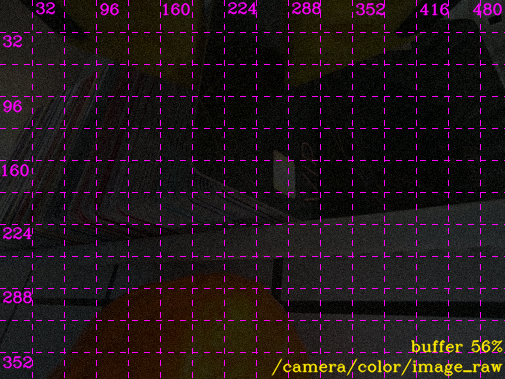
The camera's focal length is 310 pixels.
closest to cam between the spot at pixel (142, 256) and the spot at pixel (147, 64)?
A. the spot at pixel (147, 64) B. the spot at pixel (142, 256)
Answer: A
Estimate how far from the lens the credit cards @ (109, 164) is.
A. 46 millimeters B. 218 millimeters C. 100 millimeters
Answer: C
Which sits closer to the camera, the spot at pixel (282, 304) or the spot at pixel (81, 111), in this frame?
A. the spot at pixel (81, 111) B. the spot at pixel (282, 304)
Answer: B
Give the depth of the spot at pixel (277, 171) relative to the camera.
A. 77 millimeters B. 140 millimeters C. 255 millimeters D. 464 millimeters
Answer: A
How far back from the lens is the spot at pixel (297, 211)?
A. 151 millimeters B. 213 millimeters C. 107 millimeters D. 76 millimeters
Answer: D
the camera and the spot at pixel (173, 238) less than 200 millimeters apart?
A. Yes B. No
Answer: A
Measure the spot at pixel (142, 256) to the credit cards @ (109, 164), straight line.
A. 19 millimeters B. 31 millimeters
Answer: B
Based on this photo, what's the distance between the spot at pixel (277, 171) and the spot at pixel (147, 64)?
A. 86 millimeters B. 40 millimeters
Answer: B
